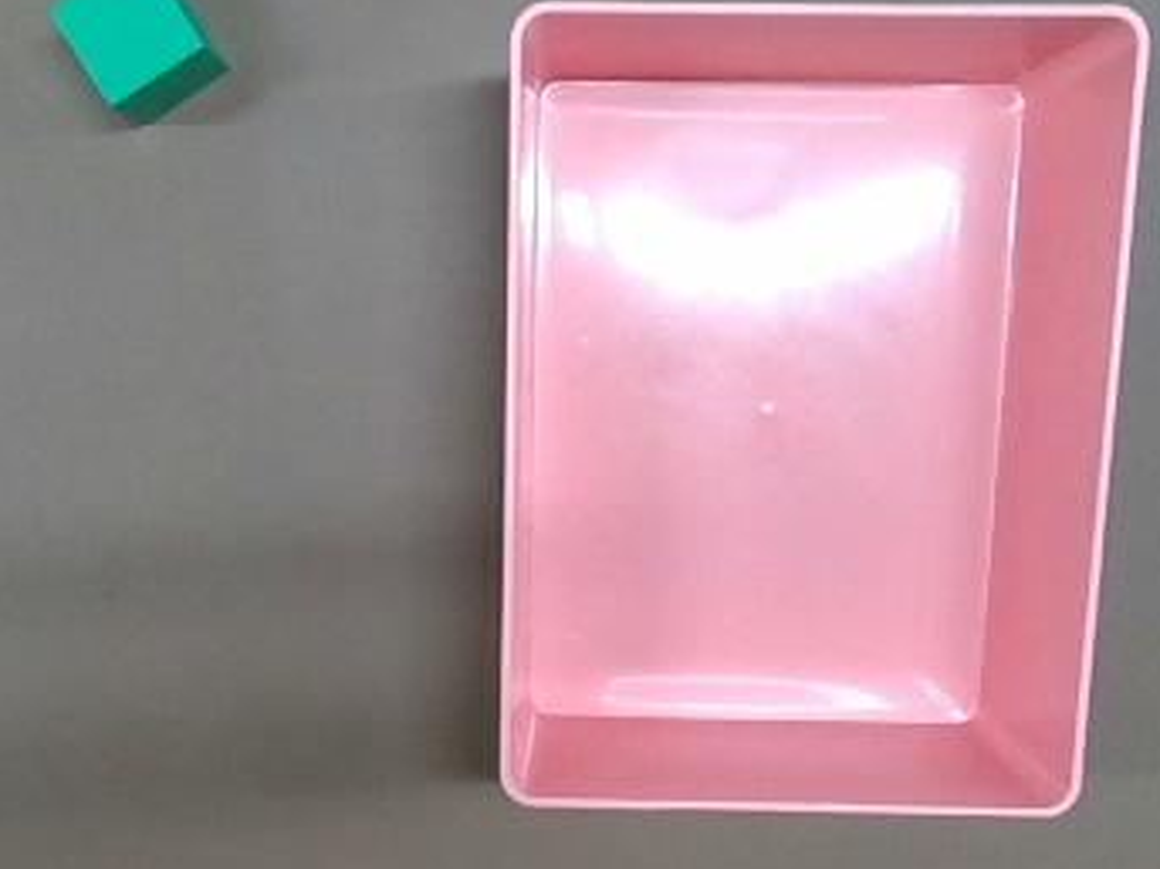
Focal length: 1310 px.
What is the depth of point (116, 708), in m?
0.654
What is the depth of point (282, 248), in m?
0.609
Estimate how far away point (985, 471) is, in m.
0.614
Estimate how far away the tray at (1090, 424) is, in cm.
53.3
